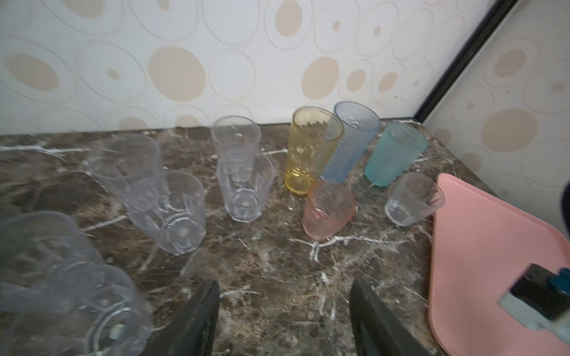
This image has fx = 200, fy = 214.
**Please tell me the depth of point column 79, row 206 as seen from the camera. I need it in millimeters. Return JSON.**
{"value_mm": 308}

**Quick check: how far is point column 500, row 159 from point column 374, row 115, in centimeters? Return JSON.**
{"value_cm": 47.8}

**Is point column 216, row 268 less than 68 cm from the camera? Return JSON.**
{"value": true}

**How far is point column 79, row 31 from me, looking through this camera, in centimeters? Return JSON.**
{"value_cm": 32.4}

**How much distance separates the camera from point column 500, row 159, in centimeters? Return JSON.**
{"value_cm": 54.6}

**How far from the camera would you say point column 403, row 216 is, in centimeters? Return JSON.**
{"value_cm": 37.1}

